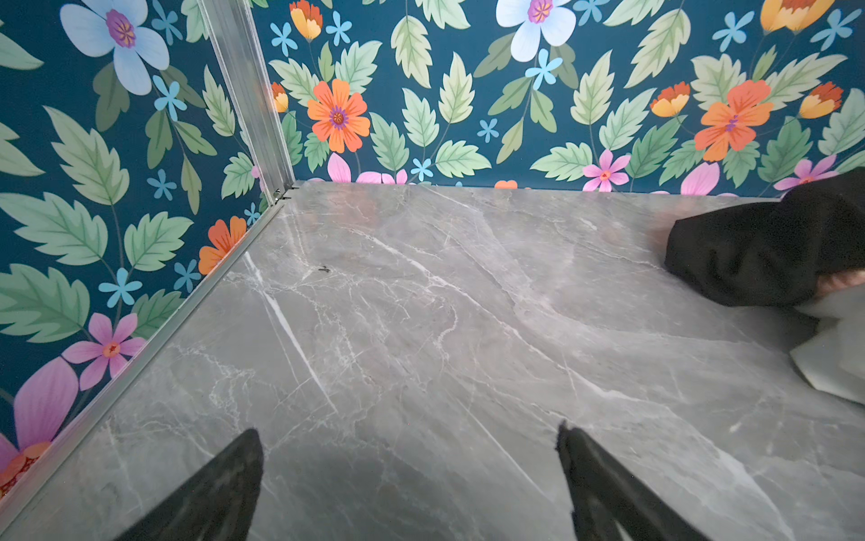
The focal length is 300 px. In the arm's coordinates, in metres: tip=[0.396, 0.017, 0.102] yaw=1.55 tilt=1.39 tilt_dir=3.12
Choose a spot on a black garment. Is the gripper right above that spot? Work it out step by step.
Black garment: at (752, 254)
Where the gripper would land: (417, 539)
Gap right in the image ≈ 0.253 m
Gap up in the image ≈ 0.139 m
Image right, in the arm's axes = (cos(yaw), sin(yaw)) = (cos(1.55), sin(1.55)) = (0.021, 1.000)
Image up, in the arm's axes = (-sin(yaw), cos(yaw)) = (-1.000, 0.021)
Move = gap right · image right + gap up · image up = 0.253 · (0.021, 1.000) + 0.139 · (-1.000, 0.021) = (-0.134, 0.256) m
New position = tip + move = (0.396, 0.017) + (-0.134, 0.256) = (0.262, 0.273) m
Distance to move = √((-0.134)² + 0.256²) = 0.289 m
Lined up (within 0.02 m)? 0.289 ≥ 0.02, so no
